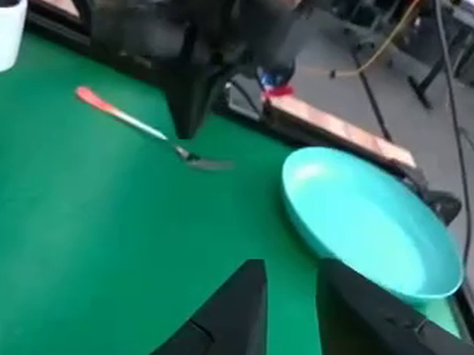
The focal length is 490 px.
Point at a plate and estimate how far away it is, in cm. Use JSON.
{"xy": [367, 225], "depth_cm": 59.5}
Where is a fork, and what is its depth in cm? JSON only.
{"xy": [87, 95], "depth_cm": 54.0}
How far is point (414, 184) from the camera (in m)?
0.73
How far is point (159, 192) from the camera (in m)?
0.47
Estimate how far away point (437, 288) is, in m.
0.54
